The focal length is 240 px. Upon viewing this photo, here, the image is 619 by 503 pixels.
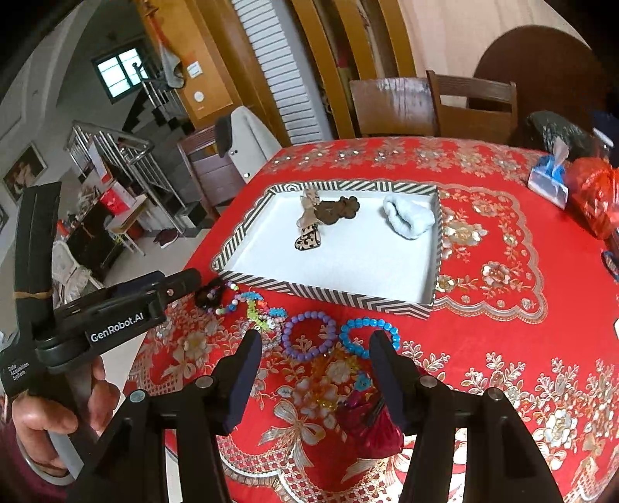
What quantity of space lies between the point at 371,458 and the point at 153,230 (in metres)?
3.192

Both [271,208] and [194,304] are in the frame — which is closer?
[194,304]

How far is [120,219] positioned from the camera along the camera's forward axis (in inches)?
77.16

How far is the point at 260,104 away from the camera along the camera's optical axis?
0.968 metres

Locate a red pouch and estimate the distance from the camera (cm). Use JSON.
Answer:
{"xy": [370, 426], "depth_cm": 19.2}

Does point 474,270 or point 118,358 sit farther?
point 118,358

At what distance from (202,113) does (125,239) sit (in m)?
2.129

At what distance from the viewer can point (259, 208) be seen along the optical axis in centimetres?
45.0

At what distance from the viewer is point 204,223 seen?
84.24 inches

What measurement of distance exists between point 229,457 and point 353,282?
0.280m

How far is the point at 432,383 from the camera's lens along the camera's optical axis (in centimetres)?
6.4

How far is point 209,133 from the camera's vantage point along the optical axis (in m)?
0.859

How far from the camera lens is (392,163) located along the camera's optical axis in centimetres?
48.2

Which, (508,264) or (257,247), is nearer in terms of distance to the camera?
(508,264)

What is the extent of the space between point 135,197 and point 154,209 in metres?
0.346

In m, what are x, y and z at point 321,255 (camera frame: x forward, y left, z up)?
(0.365, -0.014, 0.030)

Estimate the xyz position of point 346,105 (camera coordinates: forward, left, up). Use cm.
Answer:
(91.6, -16.0, 79.9)

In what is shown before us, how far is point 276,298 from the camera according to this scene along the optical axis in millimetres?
340
